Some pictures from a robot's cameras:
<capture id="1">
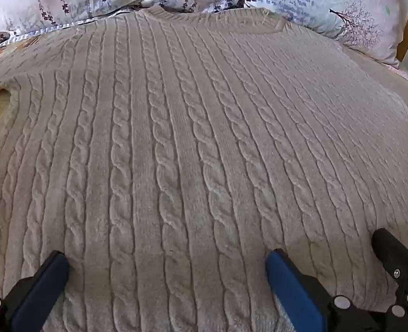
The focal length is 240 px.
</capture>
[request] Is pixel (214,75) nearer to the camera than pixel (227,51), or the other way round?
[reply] pixel (214,75)
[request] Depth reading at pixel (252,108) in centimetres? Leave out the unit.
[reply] 18.1
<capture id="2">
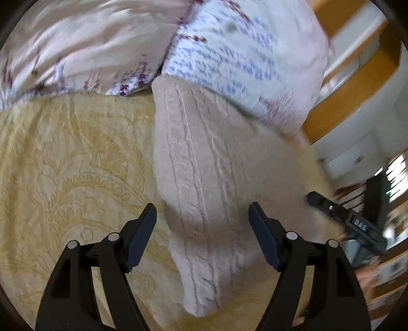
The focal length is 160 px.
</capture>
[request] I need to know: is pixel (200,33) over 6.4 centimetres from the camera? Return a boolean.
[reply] true
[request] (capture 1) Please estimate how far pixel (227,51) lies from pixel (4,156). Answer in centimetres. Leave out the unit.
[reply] 24.1
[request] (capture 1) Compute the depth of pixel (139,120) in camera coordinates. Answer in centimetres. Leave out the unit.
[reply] 15.8
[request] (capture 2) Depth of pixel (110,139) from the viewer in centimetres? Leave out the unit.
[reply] 14.2
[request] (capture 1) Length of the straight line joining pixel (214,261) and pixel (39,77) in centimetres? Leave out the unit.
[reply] 22.3
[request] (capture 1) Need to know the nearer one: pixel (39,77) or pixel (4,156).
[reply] pixel (4,156)
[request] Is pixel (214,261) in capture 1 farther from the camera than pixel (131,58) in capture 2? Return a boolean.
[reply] false
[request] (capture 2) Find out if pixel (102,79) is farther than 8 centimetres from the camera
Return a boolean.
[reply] true
